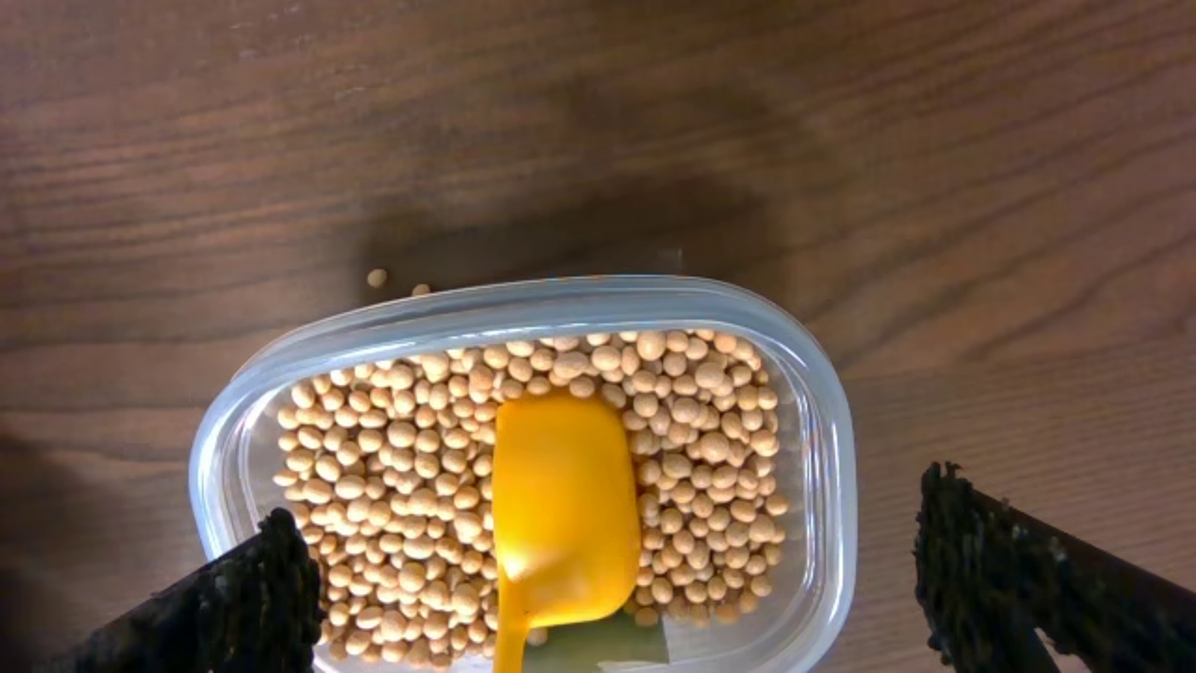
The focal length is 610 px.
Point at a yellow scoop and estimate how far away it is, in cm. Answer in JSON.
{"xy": [559, 488], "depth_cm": 15.6}
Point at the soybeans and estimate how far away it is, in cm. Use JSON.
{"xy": [374, 449], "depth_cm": 16.5}
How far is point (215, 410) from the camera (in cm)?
14.4
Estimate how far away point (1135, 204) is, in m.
0.207
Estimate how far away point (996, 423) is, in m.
0.226
